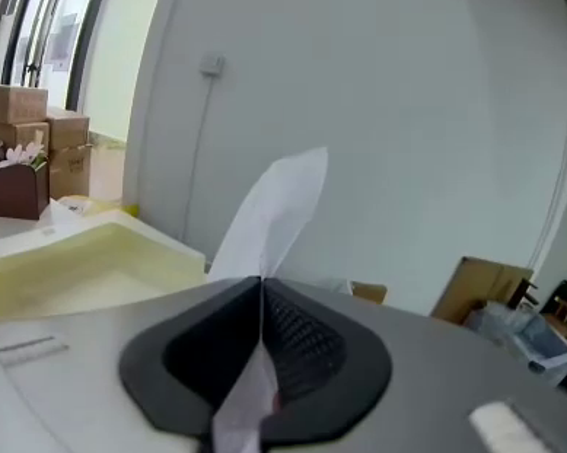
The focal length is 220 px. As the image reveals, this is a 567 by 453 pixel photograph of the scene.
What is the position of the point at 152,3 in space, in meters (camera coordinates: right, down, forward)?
(-0.836, -1.377, 0.795)

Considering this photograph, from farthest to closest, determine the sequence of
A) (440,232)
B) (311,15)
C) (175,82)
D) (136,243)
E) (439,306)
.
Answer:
(439,306) > (440,232) > (175,82) > (311,15) > (136,243)

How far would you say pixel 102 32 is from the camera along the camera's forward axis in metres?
0.886

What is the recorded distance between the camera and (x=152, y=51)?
0.669 metres

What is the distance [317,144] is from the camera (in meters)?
0.803

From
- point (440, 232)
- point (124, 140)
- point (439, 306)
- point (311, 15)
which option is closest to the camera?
point (311, 15)

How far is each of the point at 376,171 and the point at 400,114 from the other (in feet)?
0.793

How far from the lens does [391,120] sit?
0.742 meters

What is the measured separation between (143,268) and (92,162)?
1.622 meters

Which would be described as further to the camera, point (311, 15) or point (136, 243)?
point (311, 15)

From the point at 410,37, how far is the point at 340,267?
1.010 meters

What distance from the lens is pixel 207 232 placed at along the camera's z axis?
3.271 ft

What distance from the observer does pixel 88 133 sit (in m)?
0.966

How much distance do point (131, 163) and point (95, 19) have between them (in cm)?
135.7

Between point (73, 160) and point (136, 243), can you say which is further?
point (73, 160)

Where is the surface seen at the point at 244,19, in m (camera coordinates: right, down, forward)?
(-0.145, -0.808, 0.618)

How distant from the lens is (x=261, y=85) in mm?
727

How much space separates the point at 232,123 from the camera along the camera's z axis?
0.795m

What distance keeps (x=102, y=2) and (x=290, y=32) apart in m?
1.633

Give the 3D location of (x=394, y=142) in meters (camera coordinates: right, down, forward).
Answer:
(0.439, -0.310, 0.774)

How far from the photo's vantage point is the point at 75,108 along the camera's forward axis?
1.102m

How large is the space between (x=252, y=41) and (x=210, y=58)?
18.9 centimetres

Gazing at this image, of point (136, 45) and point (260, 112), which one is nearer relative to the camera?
point (260, 112)
